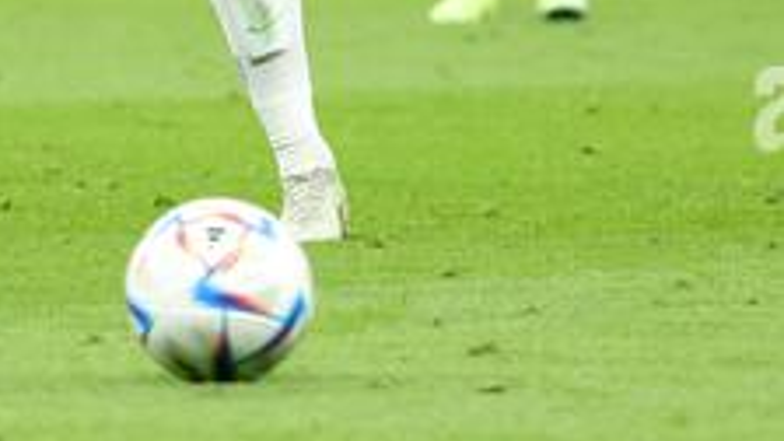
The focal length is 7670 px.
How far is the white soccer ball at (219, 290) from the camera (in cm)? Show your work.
Opposite edges: (123, 289), (313, 289)
True span ≈ 29.8 cm
Apparent span = 313 - 123 = 190 px
Depth = focal length * true span / apparent span = 7670 * 29.8 / 190 = 1203.0 cm
